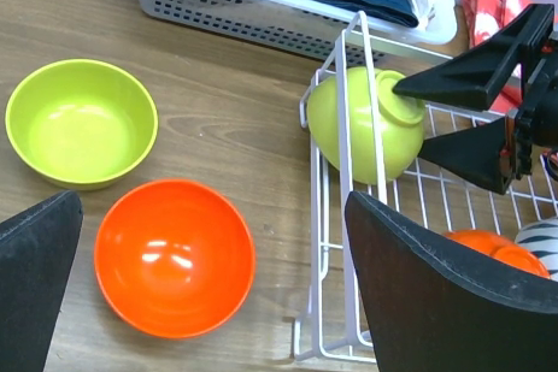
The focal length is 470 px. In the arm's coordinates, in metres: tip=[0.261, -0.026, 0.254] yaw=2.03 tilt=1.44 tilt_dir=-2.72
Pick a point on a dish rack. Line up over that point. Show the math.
Dish rack: at (434, 198)
Going straight down, the gripper lands at: (142, 323)
Offset right in the picture ≈ 0.292 m
Offset up in the picture ≈ 0.150 m
Picture right, in the arm's axes = (cos(yaw), sin(yaw)) = (cos(2.03), sin(2.03)) = (-0.443, 0.896)
Picture up, in the arm's axes = (-sin(yaw), cos(yaw)) = (-0.896, -0.443)
Move = offset right × picture right + offset up × picture up = 0.292 × (-0.443, 0.896) + 0.150 × (-0.896, -0.443) = (-0.264, 0.195) m
Goal = tip + move = (0.261, -0.026) + (-0.264, 0.195) = (-0.003, 0.169) m
Length of the move = √((-0.264)² + 0.195²) = 0.328 m
Lined up before the move (within 0.02 m)? 0.328 ≥ 0.02, so no
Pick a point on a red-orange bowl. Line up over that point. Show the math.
Red-orange bowl: at (174, 243)
Going straight down, the gripper lands at: (142, 323)
Offset right in the picture ≈ 0.020 m
Offset up in the picture ≈ 0.065 m
Picture right, in the arm's axes = (cos(yaw), sin(yaw)) = (cos(2.03), sin(2.03)) = (-0.443, 0.896)
Picture up, in the arm's axes = (-sin(yaw), cos(yaw)) = (-0.896, -0.443)
Move = offset right × picture right + offset up × picture up = 0.020 × (-0.443, 0.896) + 0.065 × (-0.896, -0.443) = (-0.067, -0.011) m
Goal = tip + move = (0.261, -0.026) + (-0.067, -0.011) = (0.194, -0.037) m
Length of the move = √((-0.067)² + (-0.011)²) = 0.068 m
Lined up before the move (within 0.02 m)? 0.068 ≥ 0.02, so no
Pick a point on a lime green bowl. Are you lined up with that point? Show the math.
Lime green bowl: at (82, 120)
Going straight down, the gripper lands at: (142, 323)
Offset right in the picture ≈ -0.065 m
Offset up in the picture ≈ 0.168 m
Picture right, in the arm's axes = (cos(yaw), sin(yaw)) = (cos(2.03), sin(2.03)) = (-0.443, 0.896)
Picture up, in the arm's axes = (-sin(yaw), cos(yaw)) = (-0.896, -0.443)
Move = offset right × picture right + offset up × picture up = -0.065 × (-0.443, 0.896) + 0.168 × (-0.896, -0.443) = (-0.122, -0.133) m
Goal = tip + move = (0.261, -0.026) + (-0.122, -0.133) = (0.139, -0.159) m
Length of the move = √((-0.122)² + (-0.133)²) = 0.180 m
Lined up (within 0.02 m)? 0.180 ≥ 0.02, so no
